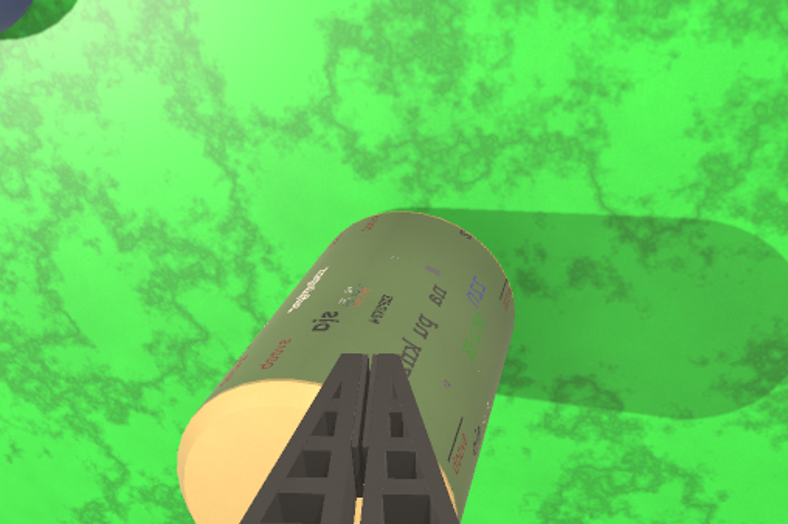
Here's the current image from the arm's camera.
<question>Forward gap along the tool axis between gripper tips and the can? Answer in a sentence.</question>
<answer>The remaining forward travel before the fingers are even with the can is 58 mm.</answer>
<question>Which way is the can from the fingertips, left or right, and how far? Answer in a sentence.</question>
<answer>The lateral move that lines the hand up with the can is 8 mm left.</answer>
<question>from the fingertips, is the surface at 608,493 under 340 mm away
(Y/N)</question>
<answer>Y</answer>
